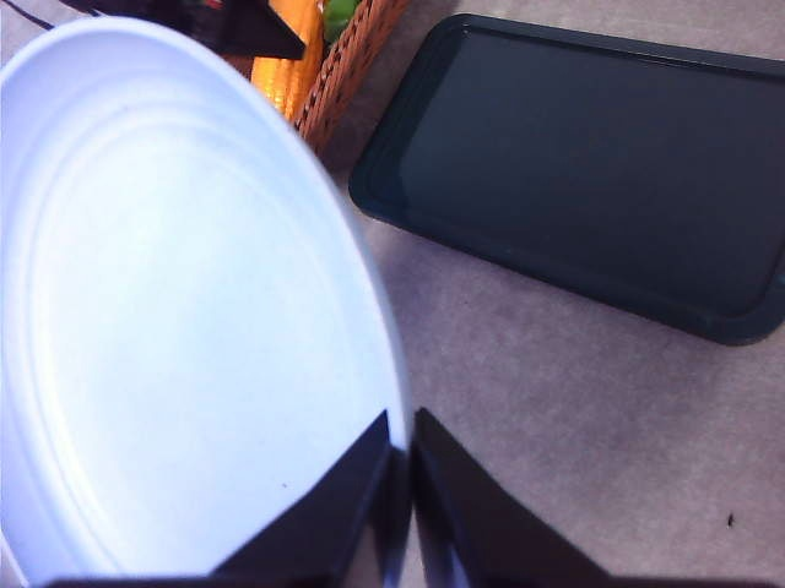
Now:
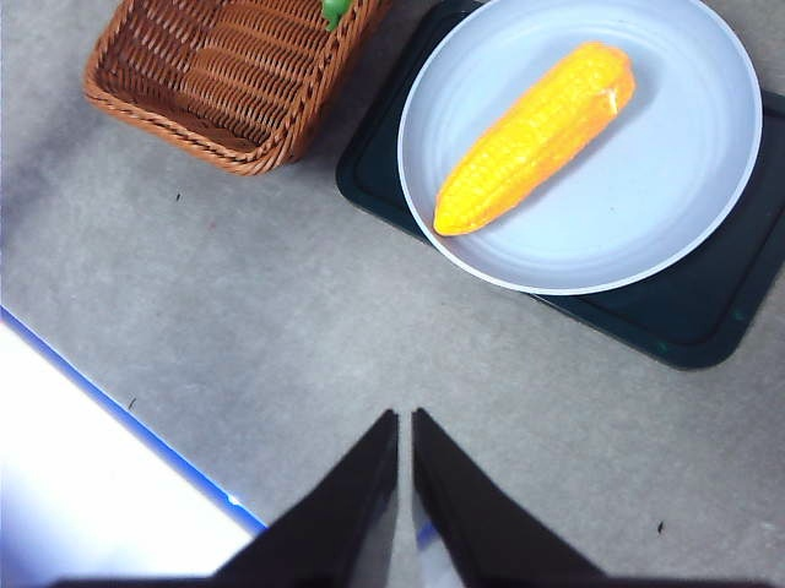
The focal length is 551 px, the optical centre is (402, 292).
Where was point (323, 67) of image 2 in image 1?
[325, 78]
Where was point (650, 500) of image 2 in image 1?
[715, 490]
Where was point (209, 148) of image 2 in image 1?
hidden
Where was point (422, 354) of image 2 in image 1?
[447, 356]
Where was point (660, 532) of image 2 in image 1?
[730, 525]
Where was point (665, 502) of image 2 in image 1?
[732, 491]
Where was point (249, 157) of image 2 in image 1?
hidden
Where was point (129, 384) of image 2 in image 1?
hidden
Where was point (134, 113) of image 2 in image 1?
hidden
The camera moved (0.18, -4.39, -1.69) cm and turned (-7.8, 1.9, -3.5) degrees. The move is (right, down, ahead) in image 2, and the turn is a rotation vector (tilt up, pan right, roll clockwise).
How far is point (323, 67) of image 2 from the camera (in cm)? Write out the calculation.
Match in image 1: (325, 78)
Lens distortion: small
With the camera's turn undone = (325, 78) rotated by (7.8, -1.9, 3.5) degrees = (317, -20)
Disparity in y = -20 - 67 = -87 px
Pixels from centre = -20 - 292 = -312 px
Depth = (focal length * move down - pixels from centre * move ahead) / disparity = (551 * (-4.39) - (-312) * (-1.69)) / (-87) = (-2418.89 - 527.28) / (-87) = -2946.17 / (-87) = 33.9 cm
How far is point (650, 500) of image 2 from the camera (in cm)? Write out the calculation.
Match in image 1: (715, 490)
Lens distortion: small
With the camera's turn undone = (715, 490) rotated by (7.8, -1.9, 3.5) degrees = (670, 423)
Disparity in y = 423 - 500 = -77 px
Pixels from centre = 423 - 292 = 131 px
Depth = (focal length * move down - pixels from centre * move ahead) / disparity = (551 * (-4.39) - 131 * (-1.69)) / (-77) = (-2418.89 - (-221.39)) / (-77) = -2197.5 / (-77) = 28.5 cm
